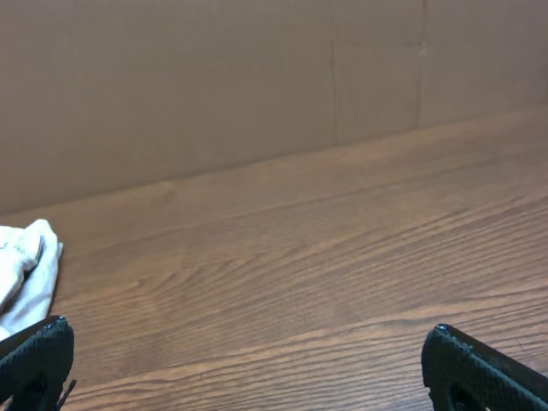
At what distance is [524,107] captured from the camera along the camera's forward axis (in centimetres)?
67.1

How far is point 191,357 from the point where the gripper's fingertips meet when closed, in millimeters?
227

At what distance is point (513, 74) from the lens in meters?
0.65

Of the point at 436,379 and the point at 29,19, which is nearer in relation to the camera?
the point at 436,379

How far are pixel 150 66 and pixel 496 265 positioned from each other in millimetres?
493

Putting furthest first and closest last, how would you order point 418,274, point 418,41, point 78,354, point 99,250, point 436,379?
point 418,41
point 99,250
point 418,274
point 78,354
point 436,379

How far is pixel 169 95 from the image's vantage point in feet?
1.81

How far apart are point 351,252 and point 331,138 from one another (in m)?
0.29

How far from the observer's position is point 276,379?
27.0 centimetres

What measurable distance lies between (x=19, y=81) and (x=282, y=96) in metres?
0.38

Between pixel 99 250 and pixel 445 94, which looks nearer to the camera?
pixel 99 250

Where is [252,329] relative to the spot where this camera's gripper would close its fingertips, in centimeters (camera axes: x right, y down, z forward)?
(-1.1, 7.1, 21.9)

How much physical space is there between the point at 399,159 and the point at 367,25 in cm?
20.5

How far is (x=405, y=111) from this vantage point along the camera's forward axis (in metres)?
0.64

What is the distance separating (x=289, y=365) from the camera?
27.9 cm

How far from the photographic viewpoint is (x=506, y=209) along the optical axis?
1.373 feet

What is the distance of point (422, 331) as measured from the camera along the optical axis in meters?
0.29

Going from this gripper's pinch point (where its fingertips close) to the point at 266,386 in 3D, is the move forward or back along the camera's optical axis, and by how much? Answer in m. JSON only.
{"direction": "forward", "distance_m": 0.171}

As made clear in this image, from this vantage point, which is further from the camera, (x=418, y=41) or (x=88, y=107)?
(x=418, y=41)

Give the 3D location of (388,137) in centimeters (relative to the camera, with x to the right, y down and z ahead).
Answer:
(19.3, -11.5, 64.0)

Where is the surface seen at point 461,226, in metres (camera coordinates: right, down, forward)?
(0.197, 0.022, 0.402)

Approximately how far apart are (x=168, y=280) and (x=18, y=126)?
0.37 metres

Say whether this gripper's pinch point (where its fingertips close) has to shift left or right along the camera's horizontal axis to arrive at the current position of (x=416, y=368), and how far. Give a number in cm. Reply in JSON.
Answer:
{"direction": "right", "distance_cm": 10.7}

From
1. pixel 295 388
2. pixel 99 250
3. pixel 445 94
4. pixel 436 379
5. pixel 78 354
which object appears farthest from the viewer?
pixel 445 94

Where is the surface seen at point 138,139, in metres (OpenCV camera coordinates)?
(-0.214, -0.104, 0.574)

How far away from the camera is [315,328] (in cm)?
30.8

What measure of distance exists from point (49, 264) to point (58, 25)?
0.32m
